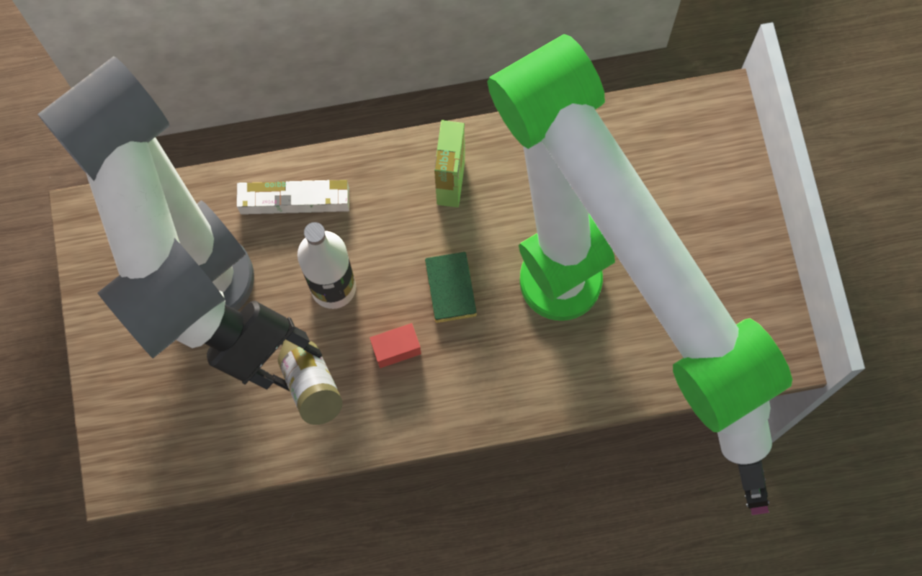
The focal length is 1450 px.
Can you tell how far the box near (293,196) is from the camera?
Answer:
241 centimeters.
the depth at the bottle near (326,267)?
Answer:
220 centimeters.
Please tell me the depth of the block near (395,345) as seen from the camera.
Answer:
233 centimeters.
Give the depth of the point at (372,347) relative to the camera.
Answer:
237 centimeters.
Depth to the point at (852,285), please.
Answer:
307 centimeters.
